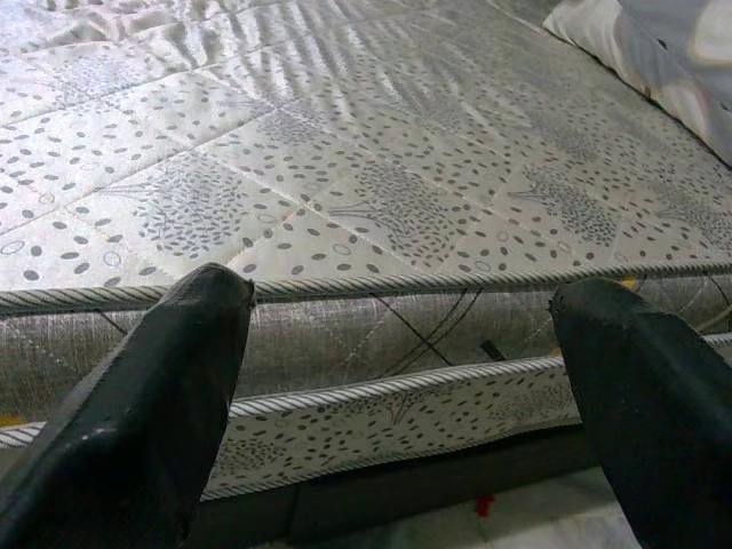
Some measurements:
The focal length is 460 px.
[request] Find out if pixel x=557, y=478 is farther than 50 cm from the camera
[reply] yes
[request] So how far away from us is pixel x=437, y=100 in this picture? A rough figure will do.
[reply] 51 cm
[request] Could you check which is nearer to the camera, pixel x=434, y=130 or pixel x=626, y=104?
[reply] pixel x=434, y=130
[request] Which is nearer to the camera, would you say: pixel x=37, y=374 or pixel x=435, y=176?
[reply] pixel x=37, y=374
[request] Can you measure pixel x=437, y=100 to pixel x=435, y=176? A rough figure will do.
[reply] 16 cm
